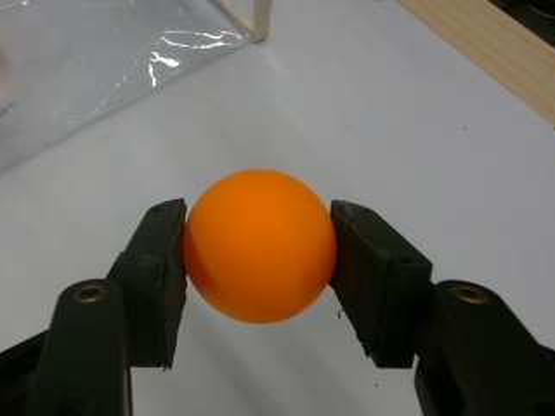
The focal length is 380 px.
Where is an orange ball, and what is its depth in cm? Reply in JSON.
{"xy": [259, 245], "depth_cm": 7.8}
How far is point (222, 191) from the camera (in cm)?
8.7
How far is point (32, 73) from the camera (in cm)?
22.2
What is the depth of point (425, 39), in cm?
25.9
